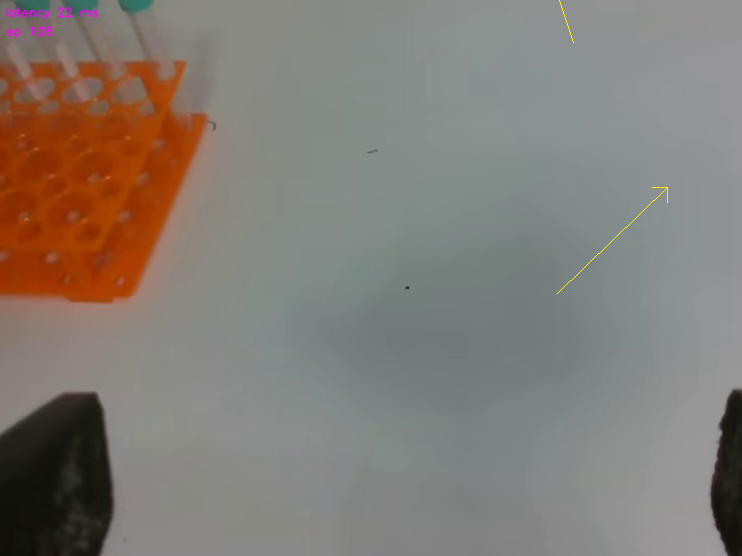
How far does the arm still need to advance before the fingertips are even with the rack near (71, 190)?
35.4 cm
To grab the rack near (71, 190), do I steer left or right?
left
